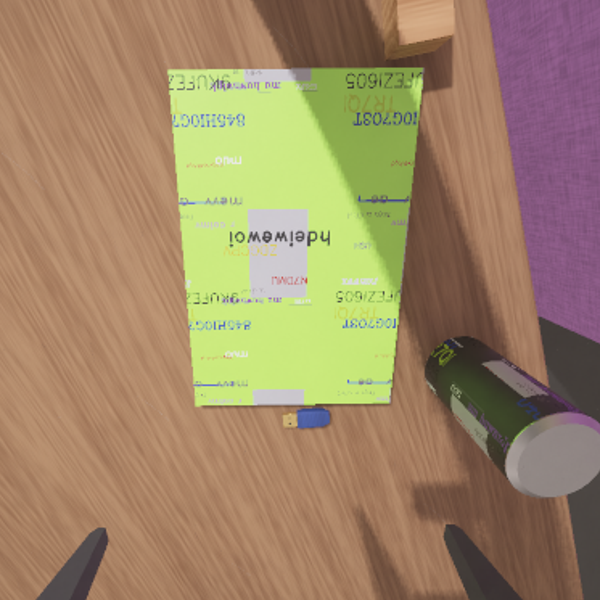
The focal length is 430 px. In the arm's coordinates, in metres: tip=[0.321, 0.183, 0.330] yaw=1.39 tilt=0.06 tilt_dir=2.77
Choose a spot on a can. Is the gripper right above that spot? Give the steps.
Can: at (517, 419)
Spot straight below the gripper: (268, 289)
Error right in the image ≈ 0.131 m
Error up in the image ≈ -0.049 m
Image right, in the arm's axes = (cos(yaw), sin(yaw)) = (cos(1.39), sin(1.39)) = (0.180, 0.984)
Image up, in the arm's axes = (-sin(yaw), cos(yaw)) = (-0.984, 0.180)
Move = error right * image right + error up * image up = 0.131 * (0.180, 0.984) + (-0.049) * (-0.984, 0.180) = (0.072, 0.120) m
Goal = tip + move = (0.321, 0.183) + (0.072, 0.120) = (0.393, 0.303) m
Distance to move = sqrt(0.072^2 + 0.120^2) = 0.140 m
Lined up (within 0.02 m)? 0.140 >= 0.02, so no
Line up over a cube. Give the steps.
Cube: at (419, 13)
Spot straight below the gripper: (268, 289)
Error right in the image ≈ 0.086 m
Error up in the image ≈ 0.155 m
Image right, in the arm's axes = (cos(yaw), sin(yaw)) = (cos(1.39), sin(1.39)) = (0.180, 0.984)
Image up, in the arm's axes = (-sin(yaw), cos(yaw)) = (-0.984, 0.180)
Move = error right * image right + error up * image up = 0.086 * (0.180, 0.984) + 0.155 * (-0.984, 0.180) = (-0.137, 0.113) m
Goal = tip + move = (0.321, 0.183) + (-0.137, 0.113) = (0.184, 0.296) m
Distance to move = sqrt((-0.137)^2 + 0.113^2) = 0.178 m
Lined up already (within 0.02 m)? 0.178 >= 0.02, so no
